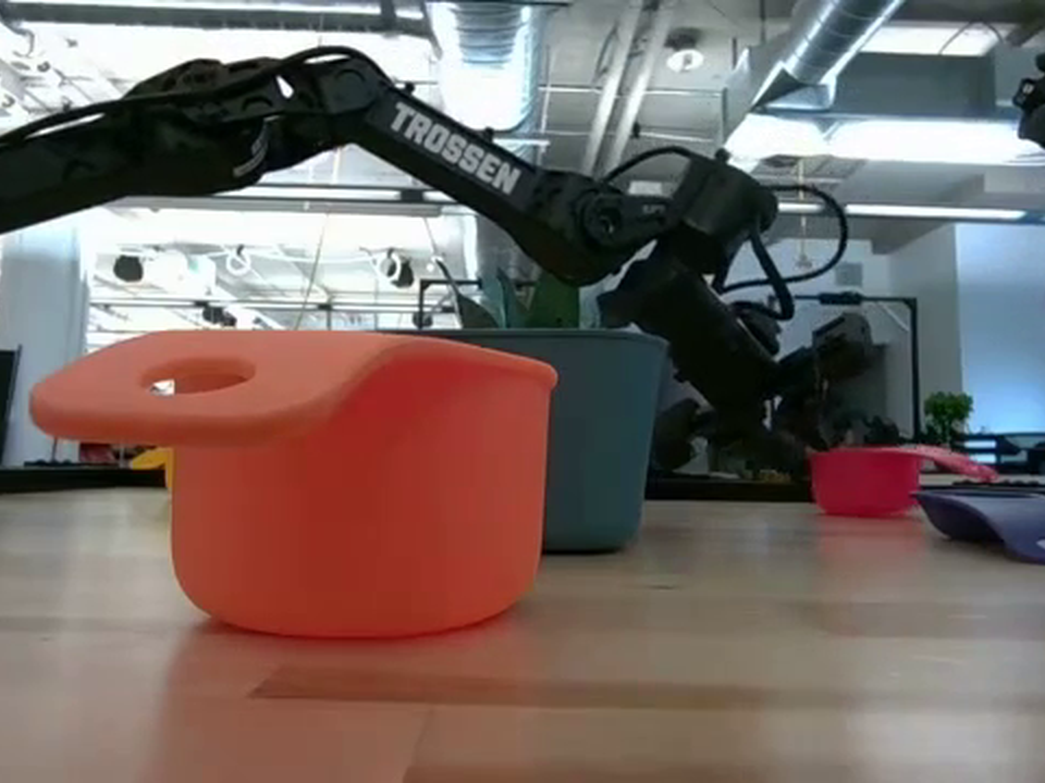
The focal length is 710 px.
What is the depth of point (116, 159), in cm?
41.4
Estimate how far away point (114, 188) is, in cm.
43.2
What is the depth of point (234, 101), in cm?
41.1
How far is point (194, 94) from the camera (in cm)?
40.6
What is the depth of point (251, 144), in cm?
43.6
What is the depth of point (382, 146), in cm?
47.1
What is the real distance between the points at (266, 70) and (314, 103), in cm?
3.1
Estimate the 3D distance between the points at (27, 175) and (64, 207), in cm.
3.1
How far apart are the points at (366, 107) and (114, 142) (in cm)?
14.8
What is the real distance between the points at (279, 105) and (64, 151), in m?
0.12
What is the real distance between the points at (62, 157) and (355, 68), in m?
0.18
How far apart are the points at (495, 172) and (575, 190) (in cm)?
5.4
